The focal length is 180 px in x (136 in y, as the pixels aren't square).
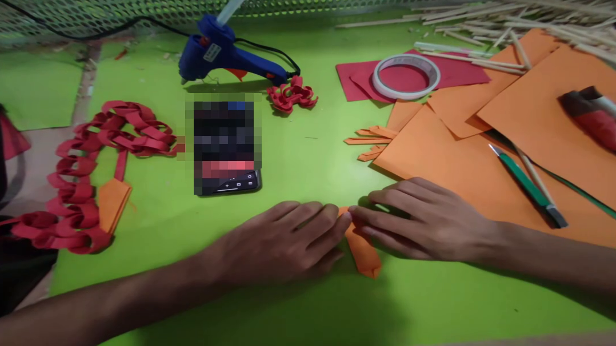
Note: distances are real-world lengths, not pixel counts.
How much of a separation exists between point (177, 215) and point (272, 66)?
274mm

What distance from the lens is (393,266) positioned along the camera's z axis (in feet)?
0.62

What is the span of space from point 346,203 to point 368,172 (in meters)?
0.06

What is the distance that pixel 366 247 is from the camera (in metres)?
0.19

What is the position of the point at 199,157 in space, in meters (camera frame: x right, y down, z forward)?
(-0.179, -0.031, 0.316)

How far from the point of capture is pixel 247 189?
22.2 cm

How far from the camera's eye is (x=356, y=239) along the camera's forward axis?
7.84 inches

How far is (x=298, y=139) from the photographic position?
247 mm

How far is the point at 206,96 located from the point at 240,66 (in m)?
0.07

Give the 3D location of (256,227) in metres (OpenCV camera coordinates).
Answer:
(-0.044, 0.064, 0.156)

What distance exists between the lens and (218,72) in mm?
283

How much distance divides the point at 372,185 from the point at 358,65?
24.0 centimetres

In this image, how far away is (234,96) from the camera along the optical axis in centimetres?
26.4

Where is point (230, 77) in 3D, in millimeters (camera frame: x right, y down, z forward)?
(-109, -178, 275)

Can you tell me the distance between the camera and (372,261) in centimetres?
18.8

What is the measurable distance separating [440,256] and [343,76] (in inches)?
12.56

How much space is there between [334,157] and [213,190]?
159 mm

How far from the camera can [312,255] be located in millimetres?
154
